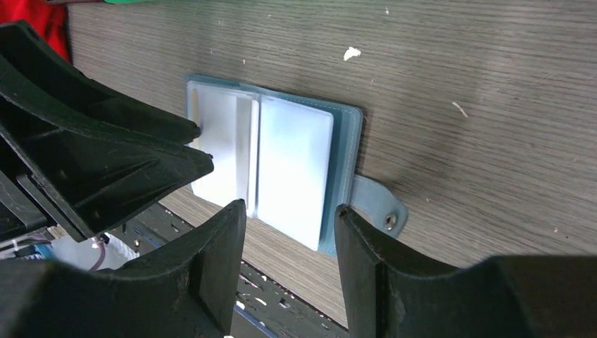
how much deeper in the frame is the spot at pixel <161, 214> than the spot at pixel <444, 268>
Measure in centimetres. Answer: Just about 27.6 centimeters.
Note to self: check how much farther the spot at pixel <77, 60> is from the camera than the spot at pixel <436, 230>. Measure in centimetres. Answer: 19.0 centimeters.
i need the depth for the spot at pixel <135, 166>
Measure in centimetres. Answer: Approximately 17.3 centimeters.
How much distance separates the camera from the spot at pixel <484, 81> (centimetres)? Answer: It's roughly 13.8 centimeters from the lens.
For the log: distance between the spot at pixel <484, 81> and the spot at pixel <444, 268> (centimetres)? Answer: Roughly 10.7 centimeters in a straight line.
How far away from the viewer does the spot at pixel <337, 174> sit (centimetres)? Answer: The depth is 18.9 centimeters.
